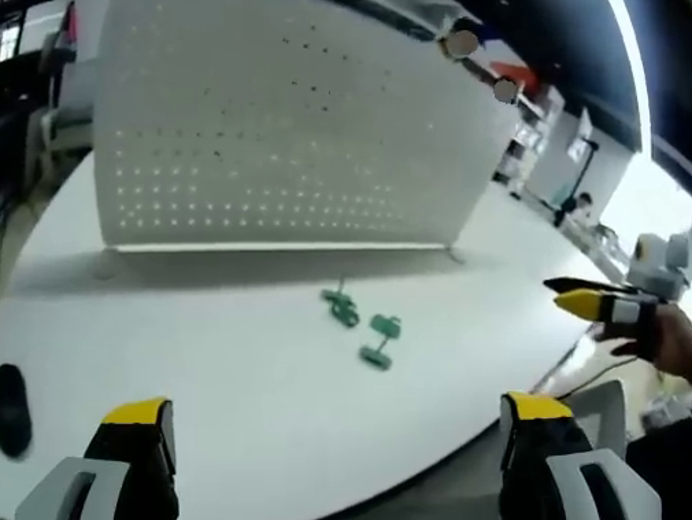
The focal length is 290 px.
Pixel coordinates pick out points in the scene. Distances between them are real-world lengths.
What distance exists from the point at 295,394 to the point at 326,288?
0.181 m

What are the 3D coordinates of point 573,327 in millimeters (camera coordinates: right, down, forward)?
(632, 181, 610)

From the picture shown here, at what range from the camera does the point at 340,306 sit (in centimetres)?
39.7

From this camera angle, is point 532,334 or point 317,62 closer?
point 317,62

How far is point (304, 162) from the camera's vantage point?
38.7 cm

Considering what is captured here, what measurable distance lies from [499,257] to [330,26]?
2.421 ft

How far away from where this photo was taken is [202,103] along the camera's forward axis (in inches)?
10.74

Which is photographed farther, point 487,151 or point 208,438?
point 487,151

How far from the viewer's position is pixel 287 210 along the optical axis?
0.427m

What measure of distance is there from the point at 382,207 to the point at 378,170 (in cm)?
7.7

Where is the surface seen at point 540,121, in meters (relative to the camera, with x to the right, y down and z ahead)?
(3.012, -2.128, 3.378)

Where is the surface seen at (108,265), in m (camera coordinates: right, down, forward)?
(-0.331, 0.006, 0.309)

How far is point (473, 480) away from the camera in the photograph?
24.4cm

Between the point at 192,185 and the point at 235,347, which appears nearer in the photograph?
the point at 235,347

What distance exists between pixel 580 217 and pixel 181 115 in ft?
13.827

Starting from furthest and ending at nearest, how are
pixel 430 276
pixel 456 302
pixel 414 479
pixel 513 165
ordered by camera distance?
pixel 513 165, pixel 430 276, pixel 456 302, pixel 414 479

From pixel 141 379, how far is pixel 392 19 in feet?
10.246

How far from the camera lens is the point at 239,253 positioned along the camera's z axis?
0.428 meters

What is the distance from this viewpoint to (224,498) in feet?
0.557

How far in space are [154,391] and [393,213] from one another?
46.6 cm

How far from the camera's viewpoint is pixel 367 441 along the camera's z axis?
26.1cm

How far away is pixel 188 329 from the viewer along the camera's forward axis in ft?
0.967

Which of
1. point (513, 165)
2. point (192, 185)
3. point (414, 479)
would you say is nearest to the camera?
point (414, 479)
